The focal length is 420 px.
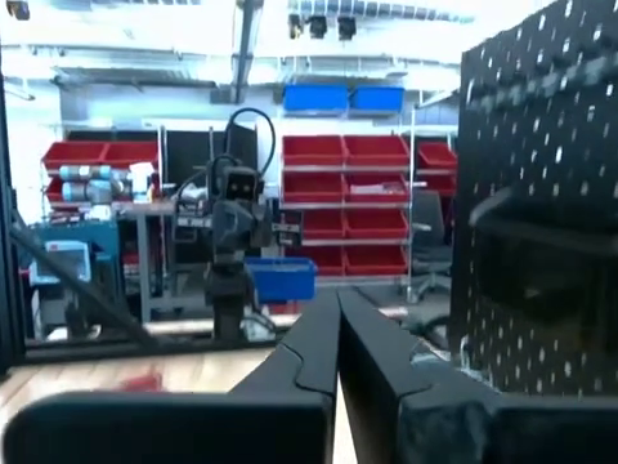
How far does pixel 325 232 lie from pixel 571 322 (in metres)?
3.580

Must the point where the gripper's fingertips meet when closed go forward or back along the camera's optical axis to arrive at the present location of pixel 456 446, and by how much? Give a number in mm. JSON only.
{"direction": "back", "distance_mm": 65}

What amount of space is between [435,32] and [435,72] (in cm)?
41.5

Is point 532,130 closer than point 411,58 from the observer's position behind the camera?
Yes

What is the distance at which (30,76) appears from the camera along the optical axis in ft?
15.044

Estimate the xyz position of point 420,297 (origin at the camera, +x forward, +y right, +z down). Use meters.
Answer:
(3.926, 1.041, 0.610)

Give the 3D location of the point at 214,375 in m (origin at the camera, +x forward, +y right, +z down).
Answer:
(0.642, -0.148, 0.224)

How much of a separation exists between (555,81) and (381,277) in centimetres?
365.8

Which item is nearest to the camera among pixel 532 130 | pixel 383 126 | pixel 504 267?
pixel 532 130

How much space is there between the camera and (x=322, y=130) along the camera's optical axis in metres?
4.241

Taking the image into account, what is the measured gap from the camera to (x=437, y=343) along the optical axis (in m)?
0.755

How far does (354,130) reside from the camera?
14.058 feet

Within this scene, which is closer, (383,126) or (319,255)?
(319,255)

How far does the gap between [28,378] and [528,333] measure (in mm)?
698

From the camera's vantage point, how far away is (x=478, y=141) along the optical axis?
1.359 feet

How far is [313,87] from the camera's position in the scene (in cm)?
400.9

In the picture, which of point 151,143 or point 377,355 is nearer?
point 377,355

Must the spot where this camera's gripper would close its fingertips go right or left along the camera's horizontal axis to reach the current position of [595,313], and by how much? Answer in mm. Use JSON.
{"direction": "right", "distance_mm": 190}

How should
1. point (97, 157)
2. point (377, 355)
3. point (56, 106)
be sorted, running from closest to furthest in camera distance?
point (377, 355), point (97, 157), point (56, 106)

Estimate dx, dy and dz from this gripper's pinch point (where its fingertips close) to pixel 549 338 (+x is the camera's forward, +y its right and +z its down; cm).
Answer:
(21.9, 18.0, 6.4)

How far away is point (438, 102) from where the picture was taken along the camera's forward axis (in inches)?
183.95

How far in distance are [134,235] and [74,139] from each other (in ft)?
8.458

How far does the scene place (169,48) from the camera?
4230mm

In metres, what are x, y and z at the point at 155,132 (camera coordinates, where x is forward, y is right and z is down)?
(4.618, -1.729, -1.120)

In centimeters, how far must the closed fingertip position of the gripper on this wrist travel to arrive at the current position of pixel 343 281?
383.4

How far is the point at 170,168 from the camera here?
14.682 feet

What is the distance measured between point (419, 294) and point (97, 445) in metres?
4.071
